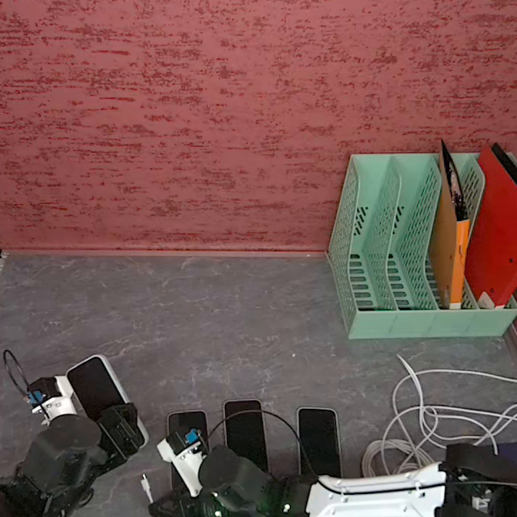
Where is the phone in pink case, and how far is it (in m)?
(243, 429), 0.922 m
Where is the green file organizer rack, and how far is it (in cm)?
(391, 273), 118.6 cm
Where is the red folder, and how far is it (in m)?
(497, 259), 0.950 m
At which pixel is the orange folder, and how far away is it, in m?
(452, 250), 0.916 m
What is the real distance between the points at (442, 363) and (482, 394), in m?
0.09
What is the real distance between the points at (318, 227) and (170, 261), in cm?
35.5
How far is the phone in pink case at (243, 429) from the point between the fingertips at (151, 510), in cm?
22.0
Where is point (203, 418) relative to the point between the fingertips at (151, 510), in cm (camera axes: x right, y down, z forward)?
7.5, -10.2, 17.2
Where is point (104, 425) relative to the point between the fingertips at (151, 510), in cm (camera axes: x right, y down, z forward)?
-4.2, -16.2, -13.6
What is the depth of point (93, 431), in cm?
56.6
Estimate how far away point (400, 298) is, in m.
1.16
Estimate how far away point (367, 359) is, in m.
1.06
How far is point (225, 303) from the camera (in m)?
1.15
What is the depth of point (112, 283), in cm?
118.2
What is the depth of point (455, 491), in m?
0.49
